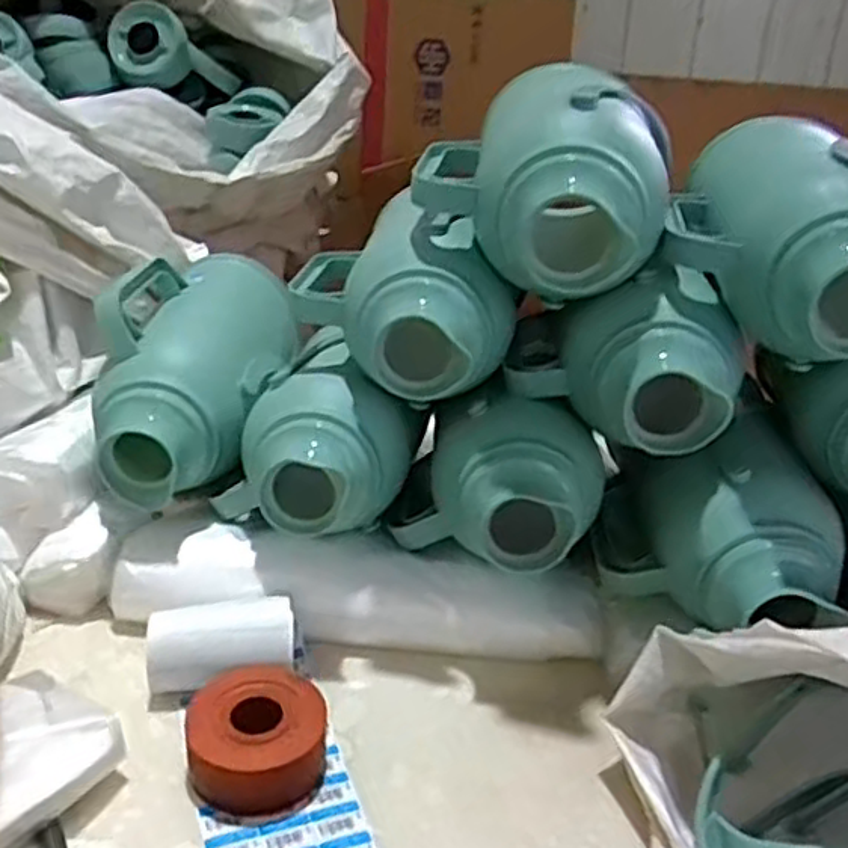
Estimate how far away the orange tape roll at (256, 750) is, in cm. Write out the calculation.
Edges: (256, 664), (256, 817)
Physical span ≈ 11.2 cm
Apparent span = 817 − 664 = 153 px
Focal length ≈ 880 px
Distance = focal length × physical span / apparent span = 880 × 11.2 / 153 = 64.4 cm
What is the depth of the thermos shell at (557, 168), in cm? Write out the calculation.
Edges: (643, 99), (485, 258)
Physical span ≈ 18.2 cm
Apparent span = √((643 − 485)² + (258 − 99)²) = 224 px
Distance = focal length × physical span / apparent span = 880 × 18.2 / 224 = 71.5 cm
